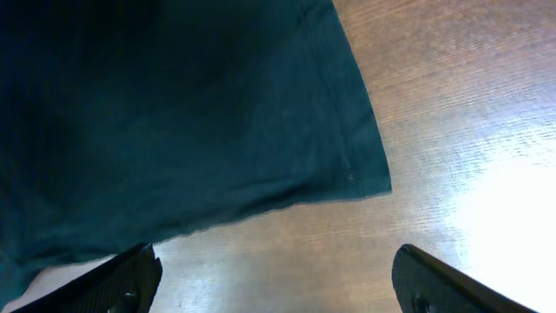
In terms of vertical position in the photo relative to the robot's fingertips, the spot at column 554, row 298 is further down.
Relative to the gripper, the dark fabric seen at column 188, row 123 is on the left.
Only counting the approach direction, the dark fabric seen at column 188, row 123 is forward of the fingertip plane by 6.2 inches.
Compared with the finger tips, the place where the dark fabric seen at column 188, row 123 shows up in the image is higher.
